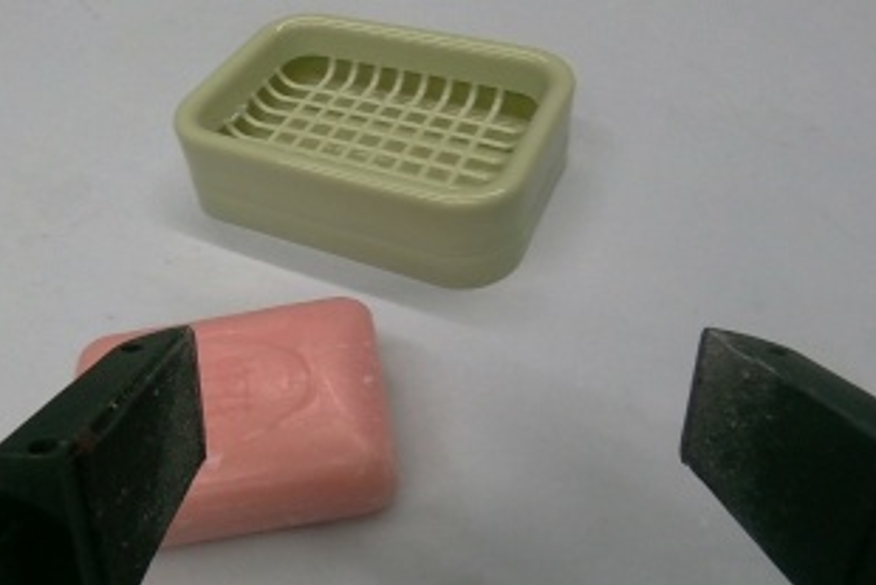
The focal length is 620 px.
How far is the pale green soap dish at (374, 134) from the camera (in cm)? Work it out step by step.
Actual span ≈ 12.6 cm
Edges: (176, 115), (555, 178)
Span in pixels = √((555 - 176)² + (178 - 115)²) = 384 px
Depth = focal length × actual span / span in pixels = 620 × 12.6 / 384 = 20.3 cm
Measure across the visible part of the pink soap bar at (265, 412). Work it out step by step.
Actual span ≈ 5.2 cm
Edges: (250, 314), (284, 526)
Span in pixels = √((284 - 250)² + (526 - 314)²) = 215 px
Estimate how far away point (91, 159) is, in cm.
24.7
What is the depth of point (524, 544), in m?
0.145
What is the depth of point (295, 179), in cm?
18.6
